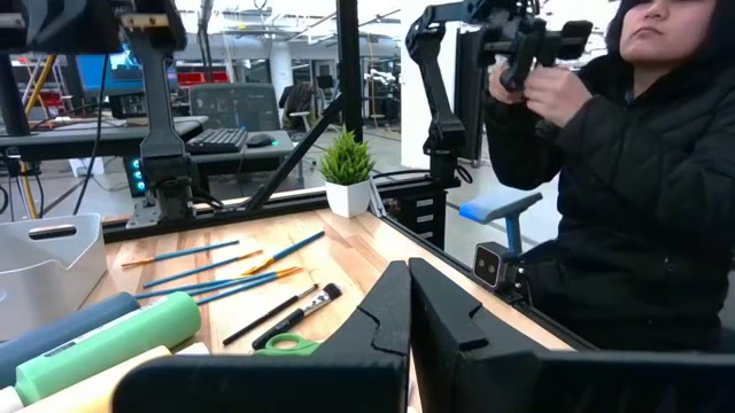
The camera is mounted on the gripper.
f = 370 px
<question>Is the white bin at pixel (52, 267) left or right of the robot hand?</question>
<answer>Left</answer>
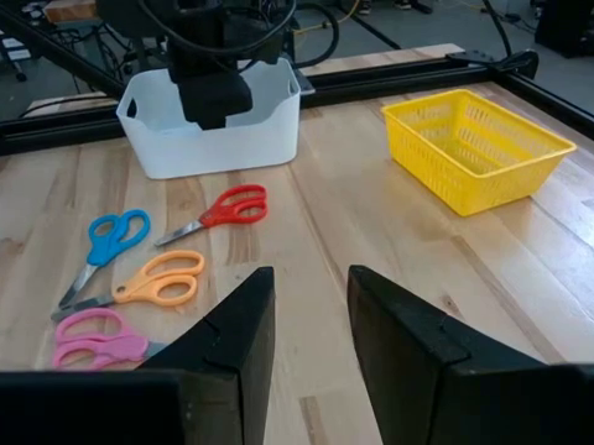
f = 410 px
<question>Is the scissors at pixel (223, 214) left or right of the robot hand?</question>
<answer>Left</answer>
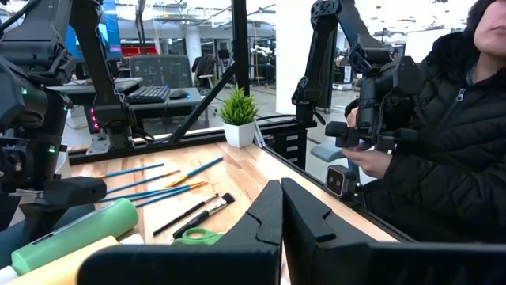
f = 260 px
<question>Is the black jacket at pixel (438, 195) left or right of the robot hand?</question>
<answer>Right</answer>
